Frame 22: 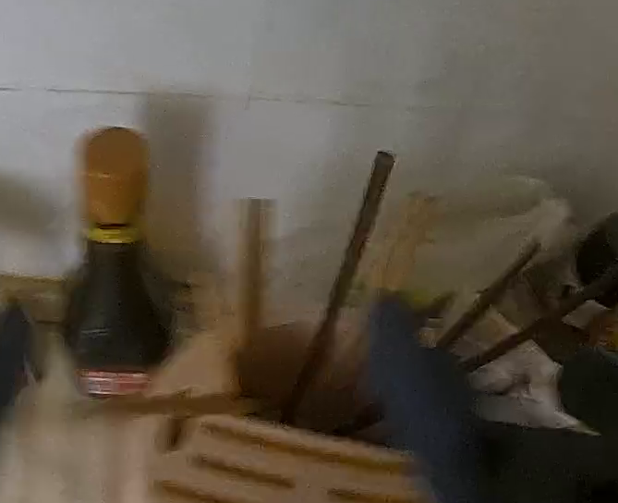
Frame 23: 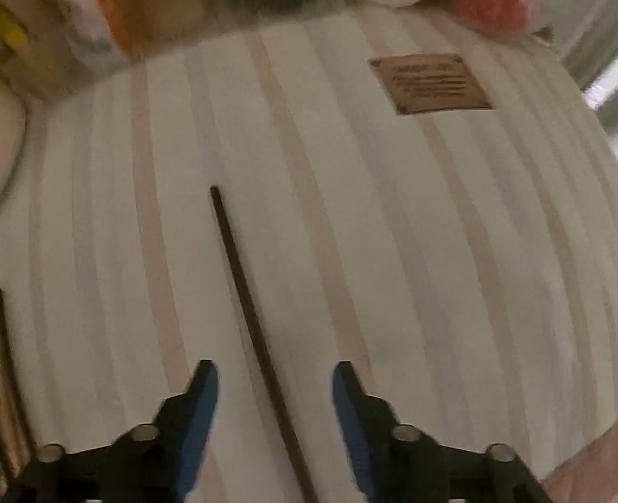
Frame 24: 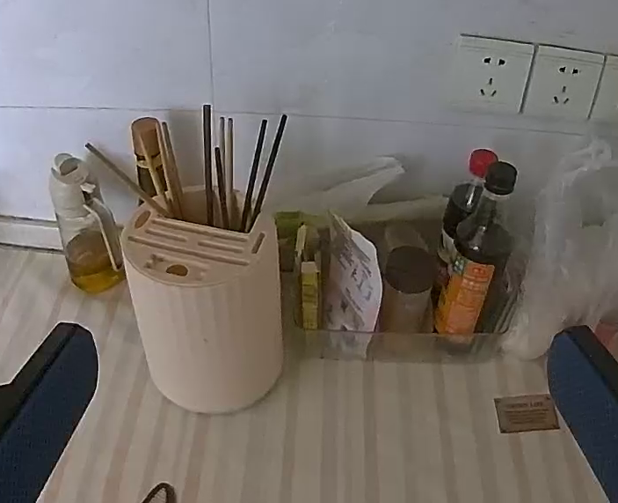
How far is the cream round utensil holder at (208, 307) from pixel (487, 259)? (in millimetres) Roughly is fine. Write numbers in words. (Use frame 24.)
two hundred eighty-two millimetres

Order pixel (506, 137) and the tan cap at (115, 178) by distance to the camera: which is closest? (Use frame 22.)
the tan cap at (115, 178)

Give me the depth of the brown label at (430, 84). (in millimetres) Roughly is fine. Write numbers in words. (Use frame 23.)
one hundred seventy-eight millimetres

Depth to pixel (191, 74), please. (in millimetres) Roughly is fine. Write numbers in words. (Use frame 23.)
one hundred seventy-nine millimetres

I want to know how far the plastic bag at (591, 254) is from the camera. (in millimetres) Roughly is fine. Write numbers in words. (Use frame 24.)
five hundred twenty-four millimetres

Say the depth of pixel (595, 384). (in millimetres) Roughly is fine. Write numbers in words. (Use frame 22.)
one hundred thirty-four millimetres

